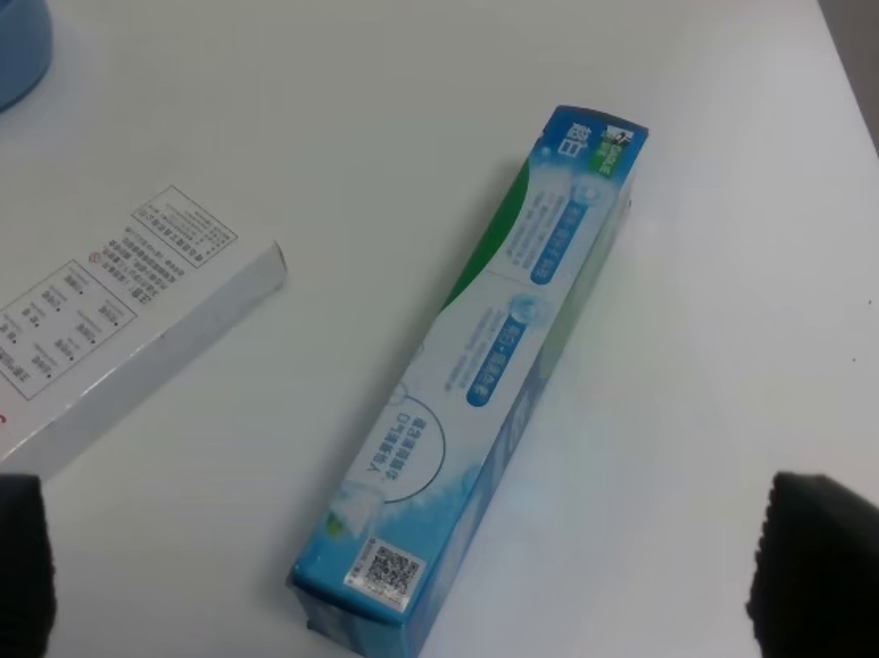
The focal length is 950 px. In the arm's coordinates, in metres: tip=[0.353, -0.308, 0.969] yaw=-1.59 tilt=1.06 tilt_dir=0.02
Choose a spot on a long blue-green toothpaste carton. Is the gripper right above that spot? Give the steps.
Long blue-green toothpaste carton: pixel (488, 382)
Spot straight below the gripper: below the picture
Offset right in the picture ≈ 0.018 m
Offset up in the picture ≈ 0.103 m
Picture right, in the arm's axes = (cos(yaw), sin(yaw)) = (cos(-1.59), sin(-1.59)) = (-0.019, -1.000)
Picture up, in the arm's axes = (-sin(yaw), cos(yaw)) = (1.000, -0.019)
Move = offset right × picture right + offset up × picture up = 0.018 × (-0.019, -1.000) + 0.103 × (1.000, -0.019) = (0.103, -0.020) m
Goal = tip + move = (0.353, -0.308) + (0.103, -0.020) = (0.456, -0.328) m
Distance to move = √(0.103² + (-0.020)²) = 0.105 m
Lined up (within 0.02 m)? 0.105 ≥ 0.02, so no
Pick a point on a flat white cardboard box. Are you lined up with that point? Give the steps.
Flat white cardboard box: pixel (100, 340)
Spot straight below the gripper: below the picture
Offset right in the picture ≈ -0.110 m
Offset up in the picture ≈ 0.143 m
Picture right, in the arm's axes = (cos(yaw), sin(yaw)) = (cos(-1.59), sin(-1.59)) = (-0.019, -1.000)
Picture up, in the arm's axes = (-sin(yaw), cos(yaw)) = (1.000, -0.019)
Move = offset right × picture right + offset up × picture up = -0.110 × (-0.019, -1.000) + 0.143 × (1.000, -0.019) = (0.145, 0.107) m
Goal = tip + move = (0.353, -0.308) + (0.145, 0.107) = (0.498, -0.201) m
Distance to move = √(0.145² + 0.107²) = 0.180 m
Lined up (within 0.02 m)? 0.180 ≥ 0.02, so no
